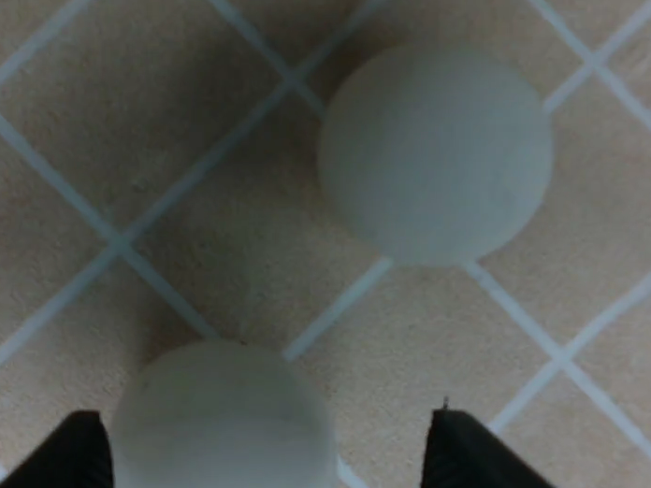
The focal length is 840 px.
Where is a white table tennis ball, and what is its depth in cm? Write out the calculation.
Pixel: (438, 131)
Edges: (320, 146), (551, 164)
Apparent size = √((551 - 320)² + (164 - 146)²) = 232 px
Physical size ≈ 3.9 cm
Depth = focal length × physical size / apparent size = 840 × 3.9 / 232 = 14.1 cm
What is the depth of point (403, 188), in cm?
13.6
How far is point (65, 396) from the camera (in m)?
0.162
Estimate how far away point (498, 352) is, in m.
0.171
